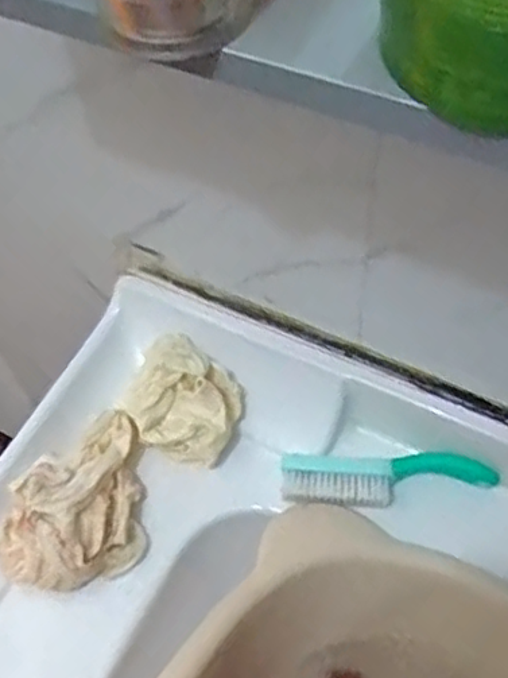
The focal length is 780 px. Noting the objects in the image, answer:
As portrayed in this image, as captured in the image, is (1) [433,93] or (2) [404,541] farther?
(2) [404,541]

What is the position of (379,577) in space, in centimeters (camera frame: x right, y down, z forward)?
(9.3, 17.7, 58.3)

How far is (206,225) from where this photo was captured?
0.603 meters

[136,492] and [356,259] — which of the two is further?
[136,492]

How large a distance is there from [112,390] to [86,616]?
0.173 m

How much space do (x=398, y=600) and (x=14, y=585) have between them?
0.285 meters

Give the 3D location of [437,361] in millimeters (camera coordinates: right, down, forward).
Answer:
(135, 17, 578)

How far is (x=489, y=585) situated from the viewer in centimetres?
58.6

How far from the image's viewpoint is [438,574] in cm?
58.8

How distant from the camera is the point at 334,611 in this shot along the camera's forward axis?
581 mm

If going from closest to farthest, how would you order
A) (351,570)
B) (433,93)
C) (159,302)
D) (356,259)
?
(433,93), (356,259), (351,570), (159,302)

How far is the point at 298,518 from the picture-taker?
58.4cm

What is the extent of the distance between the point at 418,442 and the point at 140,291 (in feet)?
0.839

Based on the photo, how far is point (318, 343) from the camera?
621mm

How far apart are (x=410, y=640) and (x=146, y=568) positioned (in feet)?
0.676

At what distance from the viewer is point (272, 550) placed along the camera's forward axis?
55.2 centimetres

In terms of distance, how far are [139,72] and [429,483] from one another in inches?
14.26

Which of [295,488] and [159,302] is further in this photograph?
[159,302]

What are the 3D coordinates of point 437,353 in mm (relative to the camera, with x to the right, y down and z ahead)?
(133, 11, 572)

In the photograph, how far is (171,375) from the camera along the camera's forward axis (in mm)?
607

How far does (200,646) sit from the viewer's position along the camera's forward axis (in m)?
0.490

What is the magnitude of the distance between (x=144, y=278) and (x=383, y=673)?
1.187 ft

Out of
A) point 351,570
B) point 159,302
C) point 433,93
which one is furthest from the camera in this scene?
point 159,302
